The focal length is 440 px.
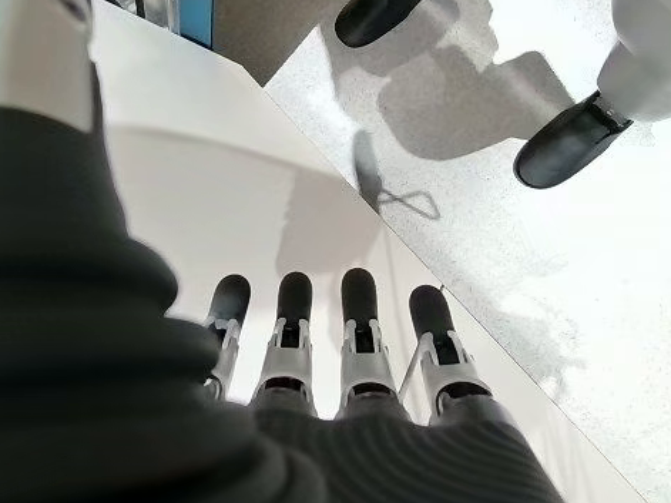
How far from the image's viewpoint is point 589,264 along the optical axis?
0.557 meters

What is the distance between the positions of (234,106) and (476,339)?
13.93 inches

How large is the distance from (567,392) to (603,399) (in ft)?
0.117

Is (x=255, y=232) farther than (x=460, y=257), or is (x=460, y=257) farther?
(x=460, y=257)

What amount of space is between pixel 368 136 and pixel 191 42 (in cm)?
26.4

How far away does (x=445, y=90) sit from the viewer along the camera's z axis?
58.3 cm

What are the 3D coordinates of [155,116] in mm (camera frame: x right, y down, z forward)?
(-126, -95, 298)

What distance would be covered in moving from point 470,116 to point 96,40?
0.445m

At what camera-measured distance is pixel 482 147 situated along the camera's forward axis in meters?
0.581

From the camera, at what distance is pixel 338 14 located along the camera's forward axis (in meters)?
0.609

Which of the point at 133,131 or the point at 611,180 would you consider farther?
the point at 611,180

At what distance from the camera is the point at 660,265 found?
1.755 ft

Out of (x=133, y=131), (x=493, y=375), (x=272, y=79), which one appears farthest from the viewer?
(x=272, y=79)

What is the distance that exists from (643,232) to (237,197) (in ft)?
1.558

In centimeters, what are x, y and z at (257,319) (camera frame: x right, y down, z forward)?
(-4.1, 3.5, 23.3)

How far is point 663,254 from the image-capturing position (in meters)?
0.533

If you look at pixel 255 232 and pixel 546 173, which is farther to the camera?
pixel 546 173

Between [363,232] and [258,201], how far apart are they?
0.162 metres

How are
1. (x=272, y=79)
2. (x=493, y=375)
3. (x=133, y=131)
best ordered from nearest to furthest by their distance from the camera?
1. (x=133, y=131)
2. (x=493, y=375)
3. (x=272, y=79)

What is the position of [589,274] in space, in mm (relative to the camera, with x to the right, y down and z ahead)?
(297, 24, 558)

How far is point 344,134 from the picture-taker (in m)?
0.632

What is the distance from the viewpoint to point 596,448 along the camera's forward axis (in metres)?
0.526

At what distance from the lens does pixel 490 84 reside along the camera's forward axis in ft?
1.855
